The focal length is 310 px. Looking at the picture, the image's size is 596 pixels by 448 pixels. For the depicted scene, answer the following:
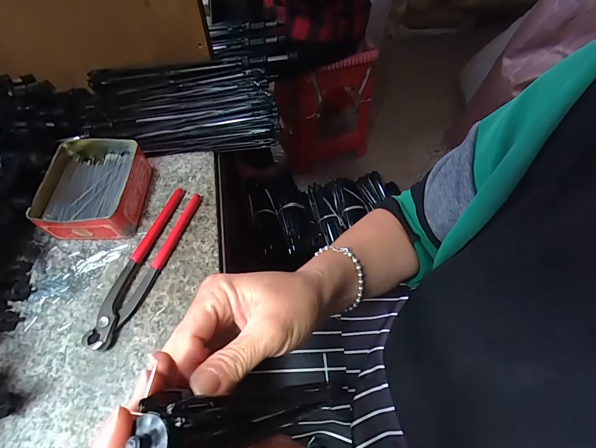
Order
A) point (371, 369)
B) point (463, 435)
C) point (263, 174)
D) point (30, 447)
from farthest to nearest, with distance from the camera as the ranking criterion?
point (263, 174), point (371, 369), point (30, 447), point (463, 435)

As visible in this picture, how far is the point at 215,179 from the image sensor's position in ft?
1.389

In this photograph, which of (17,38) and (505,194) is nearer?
(505,194)

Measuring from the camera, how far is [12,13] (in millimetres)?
411

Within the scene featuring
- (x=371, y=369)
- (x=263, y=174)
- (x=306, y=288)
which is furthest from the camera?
(x=263, y=174)

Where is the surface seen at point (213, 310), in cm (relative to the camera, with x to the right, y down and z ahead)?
(-5.0, 5.1, 18.5)

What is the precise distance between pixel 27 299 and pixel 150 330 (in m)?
0.143

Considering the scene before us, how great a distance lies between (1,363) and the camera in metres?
0.305

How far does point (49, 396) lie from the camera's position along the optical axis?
29.1 centimetres

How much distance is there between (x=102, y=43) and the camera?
1.497ft

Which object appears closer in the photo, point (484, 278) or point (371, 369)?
point (484, 278)

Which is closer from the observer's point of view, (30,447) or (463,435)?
(463,435)

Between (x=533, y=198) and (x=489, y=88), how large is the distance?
144.5 cm

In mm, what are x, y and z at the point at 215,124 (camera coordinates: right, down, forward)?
(-119, -143, 447)

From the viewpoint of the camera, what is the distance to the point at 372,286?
12.47 inches

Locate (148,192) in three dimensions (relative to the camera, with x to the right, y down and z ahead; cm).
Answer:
(-19.6, -4.2, 40.8)

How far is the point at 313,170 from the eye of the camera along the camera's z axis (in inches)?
59.59

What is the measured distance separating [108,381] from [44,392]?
58 mm

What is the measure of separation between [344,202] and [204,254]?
843mm

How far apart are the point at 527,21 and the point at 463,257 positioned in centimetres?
125.9

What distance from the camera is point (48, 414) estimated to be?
283 millimetres

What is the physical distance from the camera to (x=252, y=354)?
0.171 metres

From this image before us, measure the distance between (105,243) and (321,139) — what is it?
1.122m
